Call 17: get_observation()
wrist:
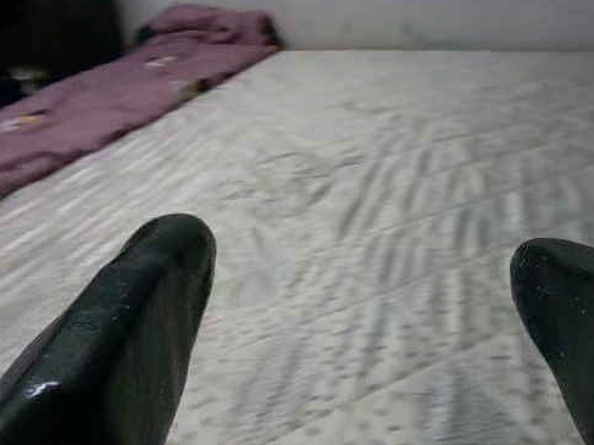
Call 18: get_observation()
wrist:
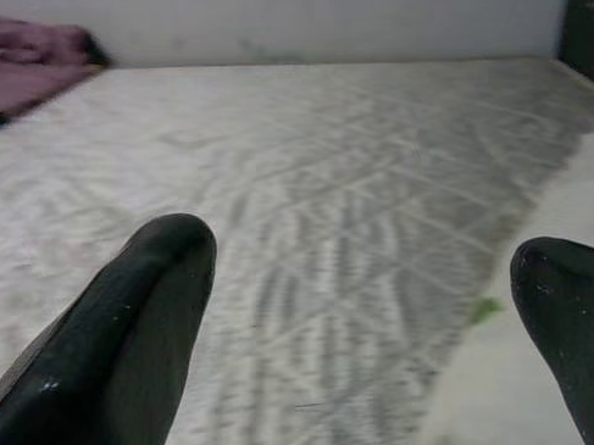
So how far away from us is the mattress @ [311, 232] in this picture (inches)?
In camera coordinates, the mattress @ [311, 232] has a depth of 25 in.
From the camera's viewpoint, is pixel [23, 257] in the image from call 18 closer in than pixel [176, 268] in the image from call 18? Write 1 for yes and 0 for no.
0
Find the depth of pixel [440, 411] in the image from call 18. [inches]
The photo places pixel [440, 411] in the image from call 18 at a depth of 12 in.
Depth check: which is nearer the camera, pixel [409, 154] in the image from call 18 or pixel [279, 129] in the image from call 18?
Comparing pixel [409, 154] in the image from call 18 with pixel [279, 129] in the image from call 18, the nearer to the camera is pixel [409, 154] in the image from call 18.
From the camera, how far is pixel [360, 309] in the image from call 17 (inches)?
The photo places pixel [360, 309] in the image from call 17 at a depth of 19 in.
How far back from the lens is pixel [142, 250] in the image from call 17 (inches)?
The camera's distance to pixel [142, 250] in the image from call 17 comes out to 3 in.
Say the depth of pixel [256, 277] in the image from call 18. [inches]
Seen from the camera, pixel [256, 277] in the image from call 18 lies at a depth of 22 in.
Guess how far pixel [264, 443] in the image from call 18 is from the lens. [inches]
Pixel [264, 443] in the image from call 18 appears at a camera distance of 15 in.
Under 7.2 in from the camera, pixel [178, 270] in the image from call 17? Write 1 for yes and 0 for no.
1
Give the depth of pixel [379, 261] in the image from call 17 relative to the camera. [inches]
From the lens, pixel [379, 261] in the image from call 17 is about 21 in away.
